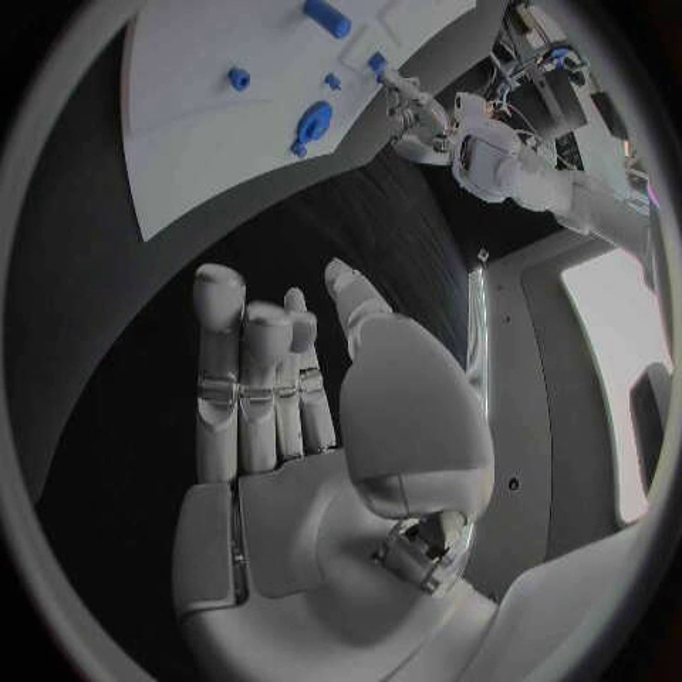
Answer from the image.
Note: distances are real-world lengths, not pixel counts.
Question: Pixel (310,232) from pixel (287,239), distance?
Answer: approximately 11.7 cm

Question: Nearer to camera: pixel (463,290), or pixel (263,175)?
Answer: pixel (263,175)

Question: Depth-wise, which is further back, pixel (287,239) or pixel (461,336)?
Answer: pixel (461,336)

Question: Find the distance between pixel (461,336) and pixel (463,290).
Answer: approximately 58.2 cm

Question: Depth-wise, which is further back, pixel (310,232) or pixel (172,233)?
Answer: pixel (310,232)

